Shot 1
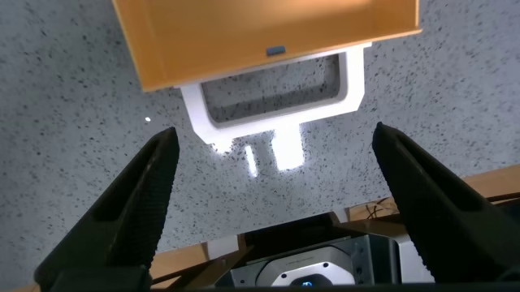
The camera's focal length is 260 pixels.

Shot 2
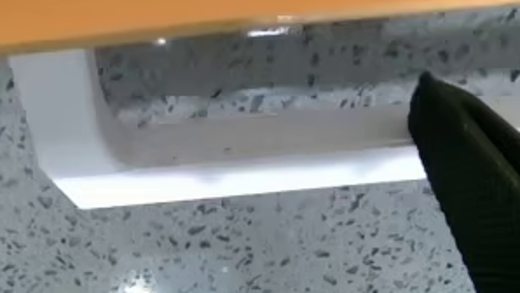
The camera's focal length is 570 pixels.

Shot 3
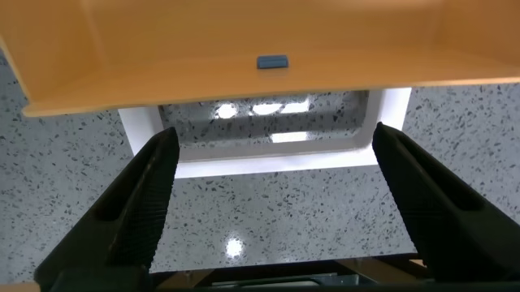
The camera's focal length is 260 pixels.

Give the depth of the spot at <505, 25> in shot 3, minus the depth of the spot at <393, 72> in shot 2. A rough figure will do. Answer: -5 centimeters.
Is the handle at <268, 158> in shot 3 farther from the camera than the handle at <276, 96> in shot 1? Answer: Nope.
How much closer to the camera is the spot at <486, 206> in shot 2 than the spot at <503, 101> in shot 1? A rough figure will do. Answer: 18 centimeters.
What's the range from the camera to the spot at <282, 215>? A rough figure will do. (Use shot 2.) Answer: Approximately 18 centimeters.
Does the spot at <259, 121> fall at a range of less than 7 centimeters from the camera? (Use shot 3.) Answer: Nope.
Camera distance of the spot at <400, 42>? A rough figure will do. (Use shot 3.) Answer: Approximately 15 centimeters.
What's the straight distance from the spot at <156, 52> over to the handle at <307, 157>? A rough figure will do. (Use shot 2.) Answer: Approximately 5 centimeters.
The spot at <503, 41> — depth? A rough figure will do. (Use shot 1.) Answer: Approximately 25 centimeters.
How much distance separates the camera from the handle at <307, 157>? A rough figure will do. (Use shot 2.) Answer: Approximately 14 centimeters.
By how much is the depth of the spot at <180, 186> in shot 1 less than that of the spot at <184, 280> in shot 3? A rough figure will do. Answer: 6 centimeters.
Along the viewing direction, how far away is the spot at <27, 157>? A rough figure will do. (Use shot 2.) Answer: Approximately 15 centimeters.
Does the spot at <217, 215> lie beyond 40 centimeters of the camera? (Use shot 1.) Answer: Nope.
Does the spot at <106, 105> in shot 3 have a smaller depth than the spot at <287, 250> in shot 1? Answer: Yep.
